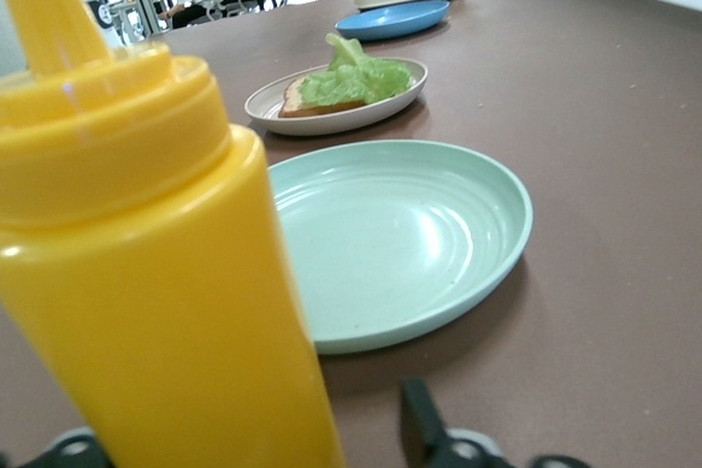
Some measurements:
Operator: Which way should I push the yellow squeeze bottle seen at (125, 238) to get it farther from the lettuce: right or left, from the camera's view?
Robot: left
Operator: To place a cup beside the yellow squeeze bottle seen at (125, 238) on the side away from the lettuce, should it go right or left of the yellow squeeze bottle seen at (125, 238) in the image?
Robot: left
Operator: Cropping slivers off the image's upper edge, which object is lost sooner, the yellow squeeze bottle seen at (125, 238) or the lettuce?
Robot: the lettuce
